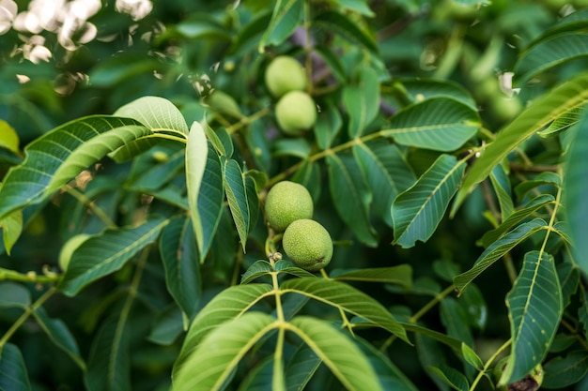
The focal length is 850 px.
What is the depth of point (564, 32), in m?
0.845
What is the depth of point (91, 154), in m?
0.673
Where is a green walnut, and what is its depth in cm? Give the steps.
Location: (307, 245)
Edge pixels: (290, 224), (325, 265)
Size in pixels = sqrt((325 - 290)^2 + (265 - 224)^2) = 54 px
Real size ≈ 4.8 cm
Depth = focal length * real size / size in pixels = 850 * 4.8 / 54 = 75.6 cm
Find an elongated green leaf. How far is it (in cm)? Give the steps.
Location: (533, 314)
Edge pixels: (520, 378), (544, 252)
Size in pixels = sqrt((544 - 520)^2 + (378 - 252)^2) = 128 px
Real size ≈ 10.1 cm
Depth = focal length * real size / size in pixels = 850 * 10.1 / 128 = 67.1 cm
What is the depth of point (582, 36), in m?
0.824
